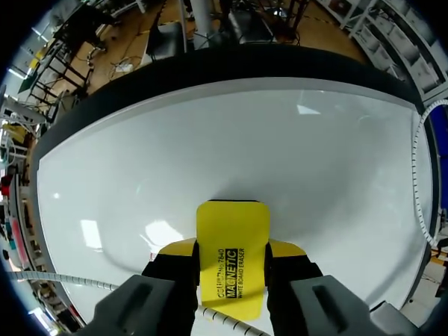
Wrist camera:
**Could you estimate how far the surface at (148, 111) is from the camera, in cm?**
About 14.2cm.

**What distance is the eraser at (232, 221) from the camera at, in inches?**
About 3.6in.

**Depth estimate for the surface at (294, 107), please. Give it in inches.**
About 5.1in.

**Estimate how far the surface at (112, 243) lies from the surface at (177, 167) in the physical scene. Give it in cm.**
About 12.2cm.

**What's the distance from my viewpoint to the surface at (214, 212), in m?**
About 0.092m.

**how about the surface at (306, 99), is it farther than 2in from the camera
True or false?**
True.

